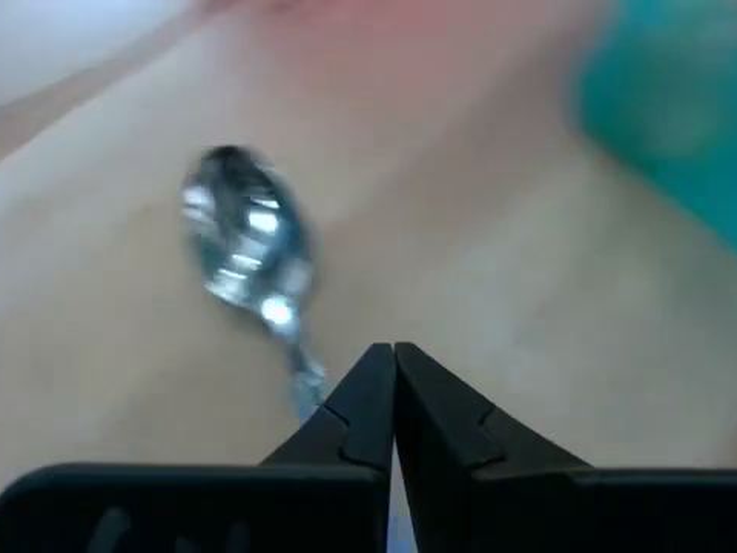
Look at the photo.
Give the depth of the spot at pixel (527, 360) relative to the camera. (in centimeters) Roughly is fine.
15cm.

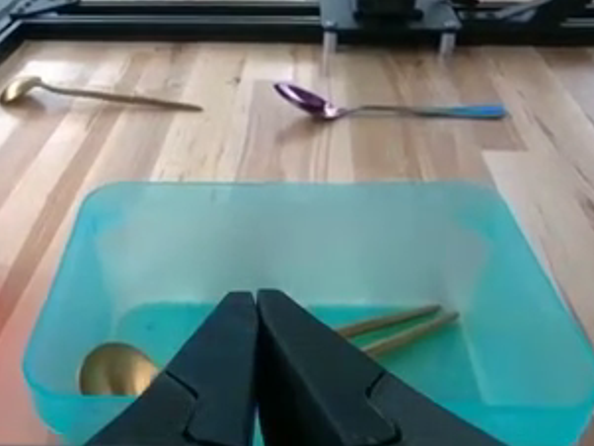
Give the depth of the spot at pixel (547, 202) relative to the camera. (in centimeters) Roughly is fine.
42cm.

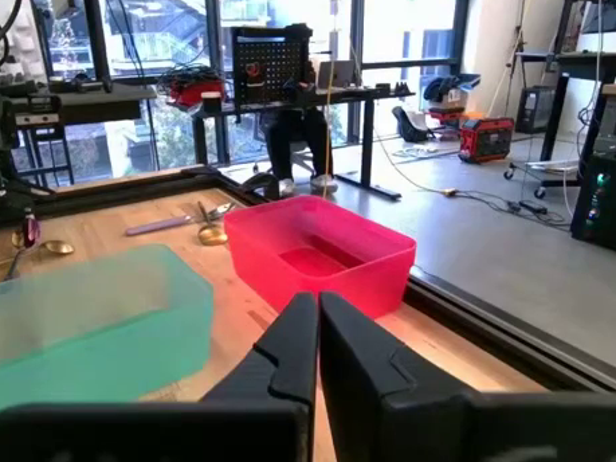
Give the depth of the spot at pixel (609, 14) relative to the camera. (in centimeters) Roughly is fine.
366cm.

